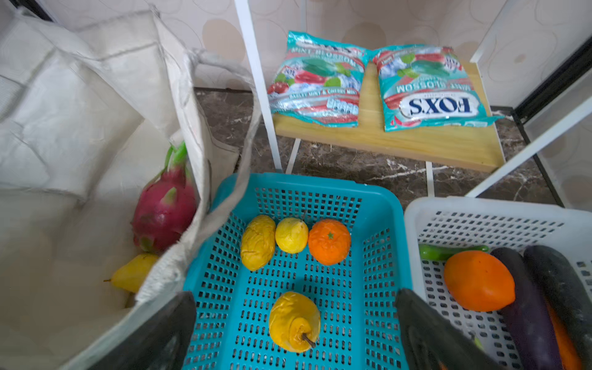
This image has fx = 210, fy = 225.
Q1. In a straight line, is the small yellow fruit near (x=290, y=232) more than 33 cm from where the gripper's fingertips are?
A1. No.

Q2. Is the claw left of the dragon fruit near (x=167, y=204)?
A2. No.

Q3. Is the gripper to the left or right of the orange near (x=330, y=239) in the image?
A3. Left.

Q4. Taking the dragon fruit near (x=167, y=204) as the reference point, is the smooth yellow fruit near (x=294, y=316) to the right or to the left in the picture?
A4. Right.

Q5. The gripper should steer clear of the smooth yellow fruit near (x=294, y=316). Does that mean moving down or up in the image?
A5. Up.

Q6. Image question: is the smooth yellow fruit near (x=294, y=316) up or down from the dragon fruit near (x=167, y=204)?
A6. Down.

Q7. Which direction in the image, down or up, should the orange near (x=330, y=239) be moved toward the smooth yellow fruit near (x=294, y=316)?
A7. Down.

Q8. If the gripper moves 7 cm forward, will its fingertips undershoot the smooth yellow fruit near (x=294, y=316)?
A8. Yes.

